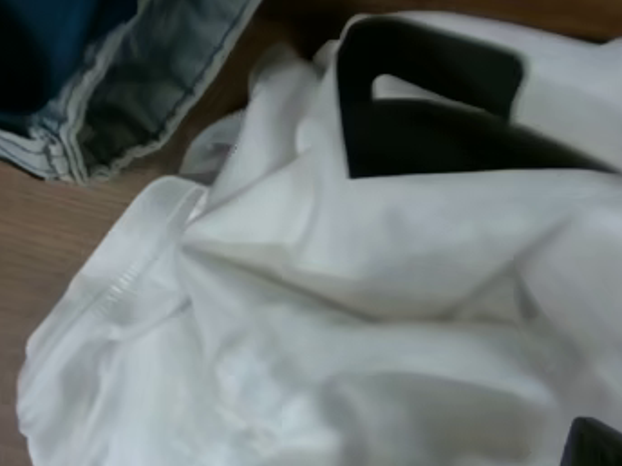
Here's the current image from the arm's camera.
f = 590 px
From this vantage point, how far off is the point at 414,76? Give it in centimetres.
Around 19.6 cm.
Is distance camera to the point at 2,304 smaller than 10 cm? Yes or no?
No.
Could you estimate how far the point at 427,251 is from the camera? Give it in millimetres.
Around 196 mm.
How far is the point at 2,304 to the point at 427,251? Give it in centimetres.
Around 17.7 cm.
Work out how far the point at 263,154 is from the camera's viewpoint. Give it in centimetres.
Around 19.8 cm.
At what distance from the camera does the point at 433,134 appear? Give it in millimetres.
Around 191 mm.
